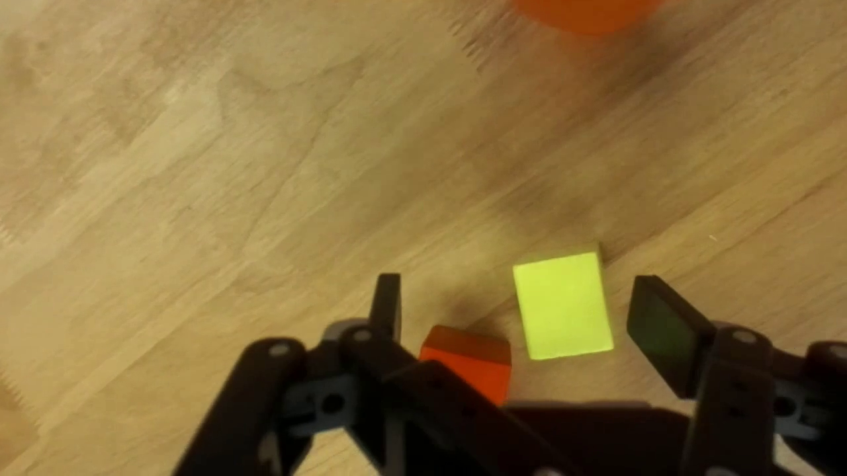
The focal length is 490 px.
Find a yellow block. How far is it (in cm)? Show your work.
Pixel: (564, 305)
Edge pixels: (518, 310), (604, 296)
Apparent size = sqrt((604 - 518)^2 + (310 - 296)^2) = 87 px
True size ≈ 2.9 cm
Distance from the camera = focal length * true size / apparent size = 490 * 2.9 / 87 = 16.3 cm
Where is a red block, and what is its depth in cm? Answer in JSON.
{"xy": [475, 370], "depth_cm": 17.0}
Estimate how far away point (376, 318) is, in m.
0.128
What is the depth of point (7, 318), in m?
0.236
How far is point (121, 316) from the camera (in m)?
0.226
